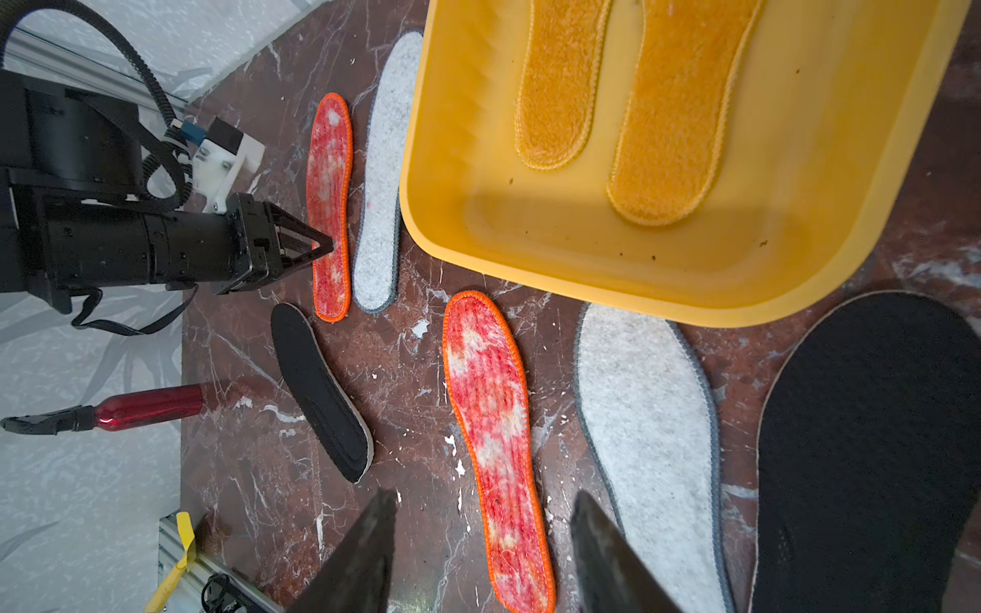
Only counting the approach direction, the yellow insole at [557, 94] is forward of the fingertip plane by 9.0 in.
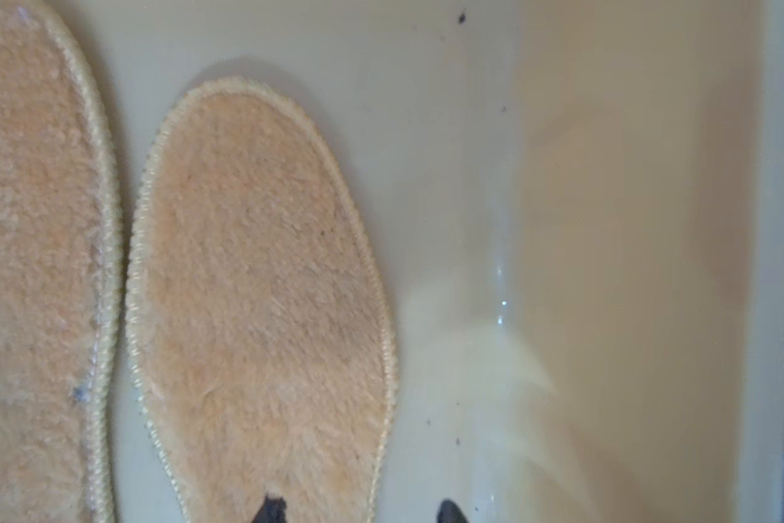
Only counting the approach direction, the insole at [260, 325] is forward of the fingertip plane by 1.9 in.
